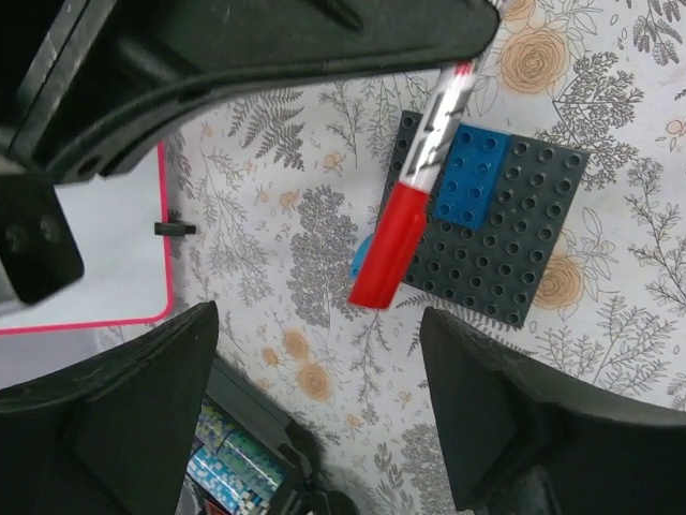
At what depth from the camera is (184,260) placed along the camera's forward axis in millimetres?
503

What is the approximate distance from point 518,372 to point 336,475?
1.394ft

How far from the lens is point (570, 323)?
1.072ft

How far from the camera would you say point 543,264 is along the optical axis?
31.6 cm

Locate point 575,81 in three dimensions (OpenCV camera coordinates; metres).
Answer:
(0.144, -0.110, 0.293)

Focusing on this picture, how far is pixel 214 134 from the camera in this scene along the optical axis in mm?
442

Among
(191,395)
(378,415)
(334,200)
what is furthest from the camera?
(378,415)

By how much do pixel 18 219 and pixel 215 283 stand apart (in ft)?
1.177

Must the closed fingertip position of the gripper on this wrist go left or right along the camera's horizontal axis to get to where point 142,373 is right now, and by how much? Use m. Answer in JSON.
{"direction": "left", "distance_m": 0.031}

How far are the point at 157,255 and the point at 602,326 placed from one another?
1.342 feet

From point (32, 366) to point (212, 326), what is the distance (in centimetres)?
56.2

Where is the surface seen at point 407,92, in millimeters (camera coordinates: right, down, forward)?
(48, -122, 344)

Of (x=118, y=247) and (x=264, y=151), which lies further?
(x=118, y=247)

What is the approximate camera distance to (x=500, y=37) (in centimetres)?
30.7

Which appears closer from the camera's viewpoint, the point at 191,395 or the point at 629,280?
the point at 191,395

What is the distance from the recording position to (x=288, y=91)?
0.392m

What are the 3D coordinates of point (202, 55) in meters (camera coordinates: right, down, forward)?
(-0.035, -0.051, 0.114)

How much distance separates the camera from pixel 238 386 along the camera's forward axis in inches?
18.72

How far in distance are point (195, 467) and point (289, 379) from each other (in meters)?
0.137

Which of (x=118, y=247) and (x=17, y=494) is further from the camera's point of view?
(x=118, y=247)

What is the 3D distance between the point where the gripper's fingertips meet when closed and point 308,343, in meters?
0.304

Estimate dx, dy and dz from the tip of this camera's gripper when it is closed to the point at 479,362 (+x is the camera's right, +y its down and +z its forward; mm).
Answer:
(38, 2, -51)

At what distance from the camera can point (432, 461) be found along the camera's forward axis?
408mm

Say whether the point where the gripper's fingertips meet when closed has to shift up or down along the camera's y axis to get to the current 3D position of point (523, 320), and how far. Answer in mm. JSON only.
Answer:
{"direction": "down", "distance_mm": 24}

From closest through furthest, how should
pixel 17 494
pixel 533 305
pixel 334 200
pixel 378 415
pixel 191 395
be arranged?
pixel 17 494 → pixel 191 395 → pixel 533 305 → pixel 334 200 → pixel 378 415

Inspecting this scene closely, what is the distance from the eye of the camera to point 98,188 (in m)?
0.442

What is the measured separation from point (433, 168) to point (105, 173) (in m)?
0.097
